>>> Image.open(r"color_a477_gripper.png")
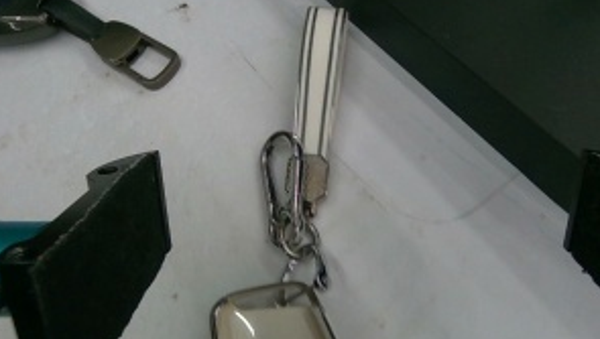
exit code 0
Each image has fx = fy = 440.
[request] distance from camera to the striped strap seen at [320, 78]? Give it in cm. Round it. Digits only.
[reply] 18
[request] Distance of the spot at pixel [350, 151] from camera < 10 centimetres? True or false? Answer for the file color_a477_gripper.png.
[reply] False
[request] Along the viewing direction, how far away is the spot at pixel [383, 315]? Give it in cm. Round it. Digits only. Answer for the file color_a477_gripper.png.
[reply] 15
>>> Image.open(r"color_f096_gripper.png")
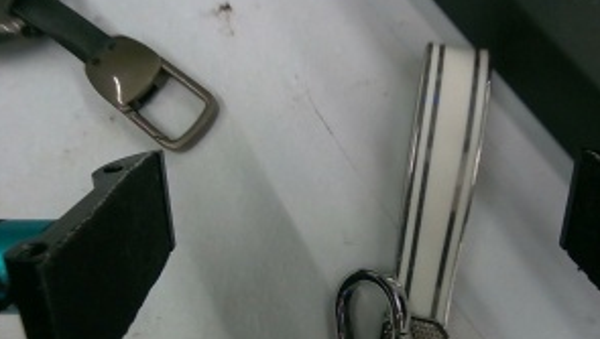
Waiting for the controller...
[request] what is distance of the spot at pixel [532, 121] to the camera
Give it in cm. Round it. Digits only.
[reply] 12
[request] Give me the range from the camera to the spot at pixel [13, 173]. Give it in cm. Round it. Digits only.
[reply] 14
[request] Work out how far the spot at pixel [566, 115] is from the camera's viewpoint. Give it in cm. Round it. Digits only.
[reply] 11
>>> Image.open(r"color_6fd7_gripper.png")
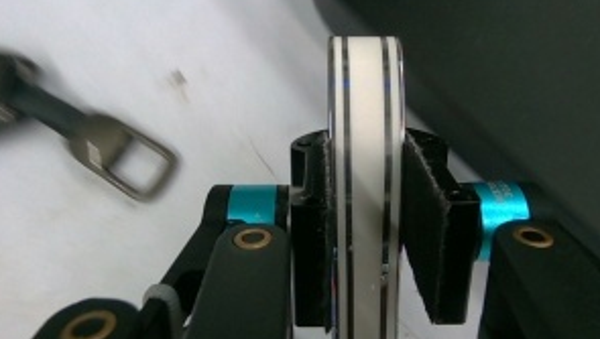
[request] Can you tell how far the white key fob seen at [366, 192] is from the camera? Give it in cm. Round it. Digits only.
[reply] 9
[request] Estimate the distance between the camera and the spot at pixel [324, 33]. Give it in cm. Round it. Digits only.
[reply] 17
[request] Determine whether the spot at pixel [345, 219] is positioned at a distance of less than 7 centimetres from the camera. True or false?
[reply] False
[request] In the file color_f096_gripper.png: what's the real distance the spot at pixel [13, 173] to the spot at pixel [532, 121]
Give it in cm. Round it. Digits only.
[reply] 16
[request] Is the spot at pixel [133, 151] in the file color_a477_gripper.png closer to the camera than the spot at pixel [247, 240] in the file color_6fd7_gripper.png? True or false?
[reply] False
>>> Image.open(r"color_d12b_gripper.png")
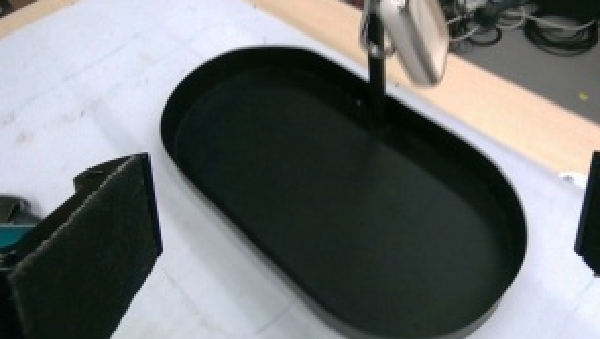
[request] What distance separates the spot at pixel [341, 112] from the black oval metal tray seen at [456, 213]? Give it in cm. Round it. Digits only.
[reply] 13
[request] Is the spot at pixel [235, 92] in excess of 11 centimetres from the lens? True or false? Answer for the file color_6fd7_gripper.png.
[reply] True
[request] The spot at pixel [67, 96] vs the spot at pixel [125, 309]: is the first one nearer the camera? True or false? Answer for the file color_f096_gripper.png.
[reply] False
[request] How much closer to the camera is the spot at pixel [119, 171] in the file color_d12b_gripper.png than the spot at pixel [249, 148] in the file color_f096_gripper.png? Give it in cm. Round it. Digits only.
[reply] 5
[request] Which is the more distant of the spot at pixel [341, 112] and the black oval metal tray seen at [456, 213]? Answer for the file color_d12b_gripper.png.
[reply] spot at pixel [341, 112]
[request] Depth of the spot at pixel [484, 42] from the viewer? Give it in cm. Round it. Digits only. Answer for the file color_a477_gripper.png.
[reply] 20
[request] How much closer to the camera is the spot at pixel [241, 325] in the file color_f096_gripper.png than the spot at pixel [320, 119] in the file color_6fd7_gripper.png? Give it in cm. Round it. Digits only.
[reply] 4
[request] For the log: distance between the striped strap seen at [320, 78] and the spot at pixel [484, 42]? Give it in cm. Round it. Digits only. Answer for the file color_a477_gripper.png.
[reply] 8
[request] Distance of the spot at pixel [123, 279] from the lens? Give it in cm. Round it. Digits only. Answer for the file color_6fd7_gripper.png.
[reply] 15
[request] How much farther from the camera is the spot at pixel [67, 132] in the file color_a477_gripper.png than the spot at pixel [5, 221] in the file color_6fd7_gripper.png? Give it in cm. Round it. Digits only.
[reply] 3
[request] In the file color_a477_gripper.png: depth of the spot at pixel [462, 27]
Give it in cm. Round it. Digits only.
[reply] 20
